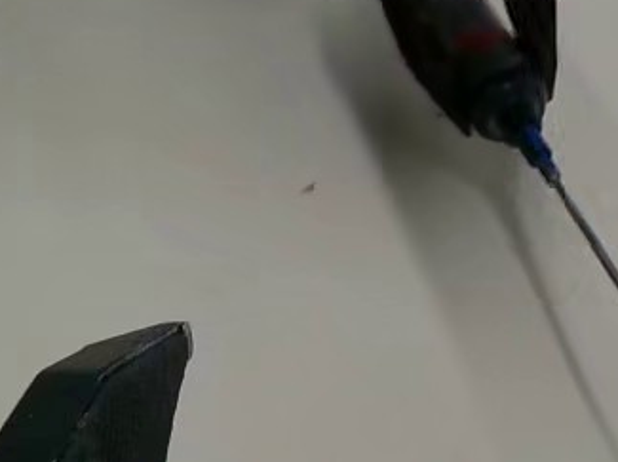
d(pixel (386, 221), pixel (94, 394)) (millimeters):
259
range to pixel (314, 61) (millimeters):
360
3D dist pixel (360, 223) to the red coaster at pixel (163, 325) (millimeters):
not in view
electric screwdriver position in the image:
(463, 46)
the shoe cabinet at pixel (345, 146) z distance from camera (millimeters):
not visible
